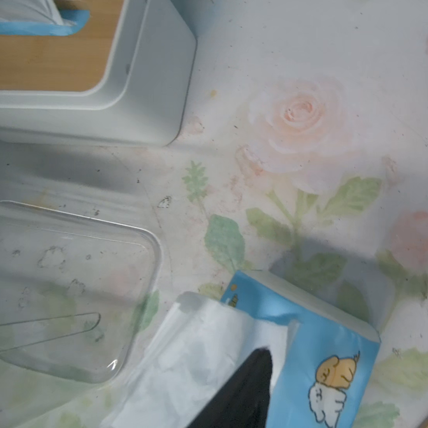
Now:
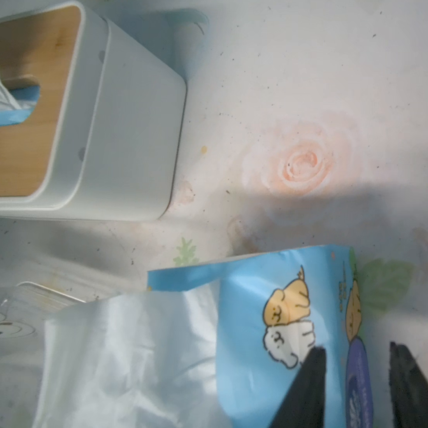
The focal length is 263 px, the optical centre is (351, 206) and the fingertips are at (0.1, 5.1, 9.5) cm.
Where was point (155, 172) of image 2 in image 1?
[171, 104]
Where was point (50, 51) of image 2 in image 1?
out of view
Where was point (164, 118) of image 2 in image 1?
[180, 62]
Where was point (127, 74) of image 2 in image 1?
[161, 18]
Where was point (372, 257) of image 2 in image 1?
[353, 175]
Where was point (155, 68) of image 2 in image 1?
[177, 20]
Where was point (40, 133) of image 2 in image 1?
[91, 45]
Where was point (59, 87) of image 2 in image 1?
[113, 12]
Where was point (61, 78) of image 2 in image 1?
[114, 5]
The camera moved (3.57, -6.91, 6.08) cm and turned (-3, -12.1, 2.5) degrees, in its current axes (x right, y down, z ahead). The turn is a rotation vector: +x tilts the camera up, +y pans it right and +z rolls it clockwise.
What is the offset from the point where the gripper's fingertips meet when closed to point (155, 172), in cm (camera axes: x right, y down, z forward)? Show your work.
In image 1: (171, 104)
Lens distortion: small
Without the rotation = (171, 104) rotated by (3, 12.1, -2.5) degrees = (237, 106)
Shift in x = 237 - 155 = 82 px
Pixels from centre = 237 - 351 = -114 px
Depth = (focal length × move right - pixels from centre × move ahead) / shift = (263 × 3.57 - (-114) × 6.08) / 82 = (938.91 - (-693.12)) / 82 = 1632.03 / 82 = 19.9 cm
Right of the camera ≈ -14.9 cm
Down from the camera ≈ -2.4 cm
Offset = (right, down, depth) - fingertips = (-14.9, -2.4, 19.9) - (0.1, 5.1, 9.5) = (-15.0, -7.5, 10.4) cm
Would the fingertips close on that exact spot? no
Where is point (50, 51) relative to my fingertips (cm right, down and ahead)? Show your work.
In image 1: out of view, so can't triangulate
Depth by eye ≈ 16.1 cm
Right of the camera ≈ -18.4 cm
Down from the camera ≈ -8.9 cm
Offset = (right, down, depth) - fingertips = (-18.4, -8.9, 16.1) - (0.1, 5.1, 9.5) = (-18.5, -14.0, 6.6) cm
Would the fingertips close on that exact spot? no
